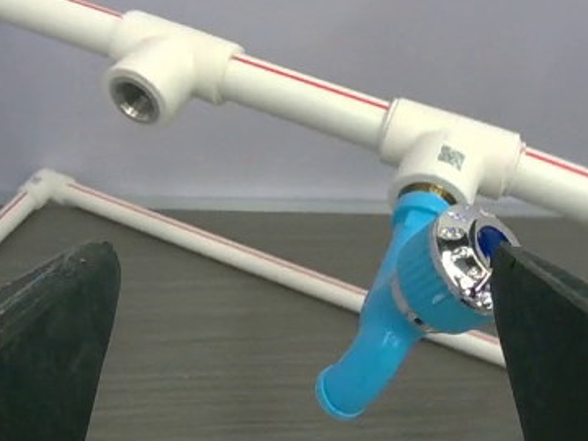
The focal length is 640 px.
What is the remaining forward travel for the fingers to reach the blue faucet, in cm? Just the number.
2.4

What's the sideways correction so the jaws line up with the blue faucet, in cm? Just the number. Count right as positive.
4.0

